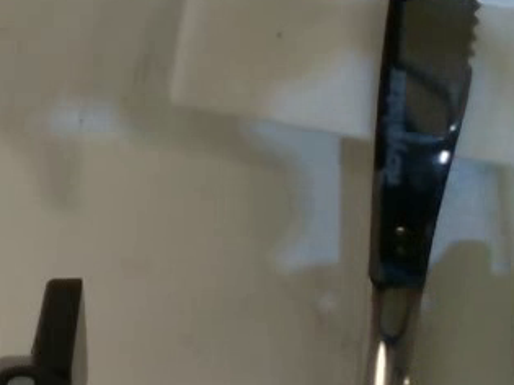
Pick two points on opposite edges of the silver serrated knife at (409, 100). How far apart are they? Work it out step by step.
Real size ≈ 1.7 cm
Edge pixels: (378, 97), (465, 107)
Apparent size = sqrt((465 - 378)^2 + (107 - 97)^2) = 88 px
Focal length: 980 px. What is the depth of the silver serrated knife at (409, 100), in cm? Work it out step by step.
Depth = focal length * real size / apparent size = 980 * 1.7 / 88 = 18.9 cm
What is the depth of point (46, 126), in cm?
23.6
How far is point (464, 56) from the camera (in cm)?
20.4
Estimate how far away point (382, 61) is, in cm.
21.0
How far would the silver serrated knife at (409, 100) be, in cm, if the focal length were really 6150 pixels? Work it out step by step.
Depth = focal length * real size / apparent size = 6150 * 1.7 / 88 = 118.8 cm
